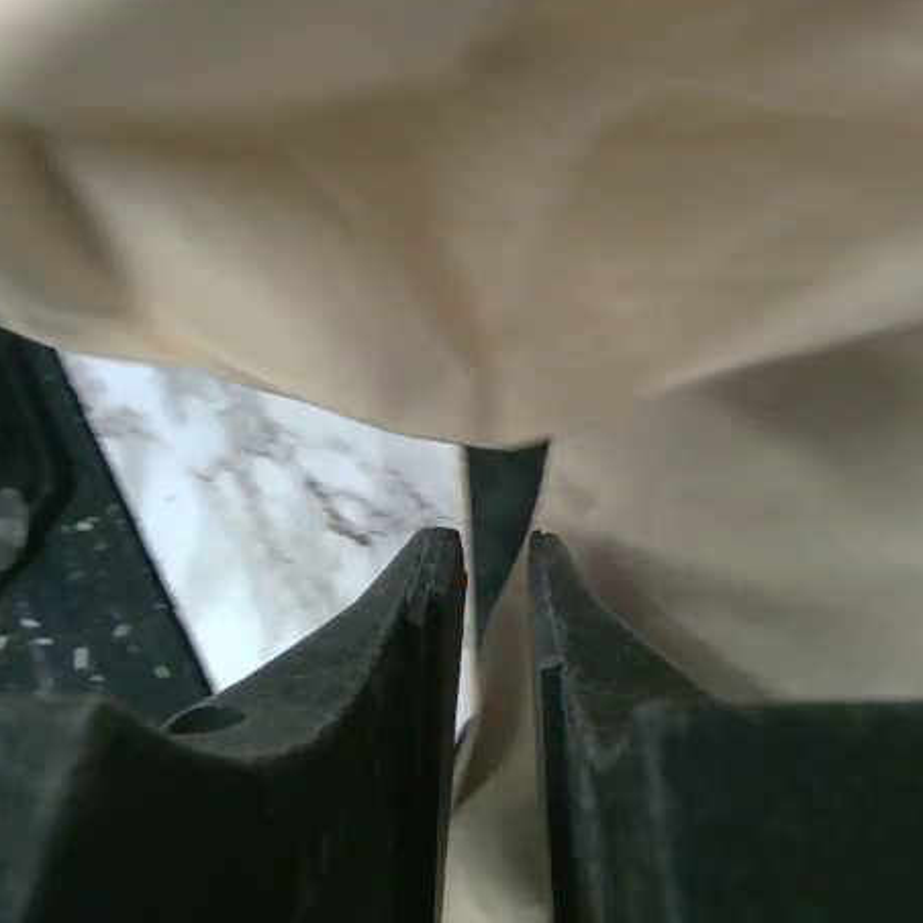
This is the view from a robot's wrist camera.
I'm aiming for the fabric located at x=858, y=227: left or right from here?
right
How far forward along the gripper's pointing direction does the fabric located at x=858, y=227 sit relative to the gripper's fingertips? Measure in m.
0.03
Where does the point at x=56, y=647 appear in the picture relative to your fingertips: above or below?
below
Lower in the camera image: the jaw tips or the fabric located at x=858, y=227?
the jaw tips
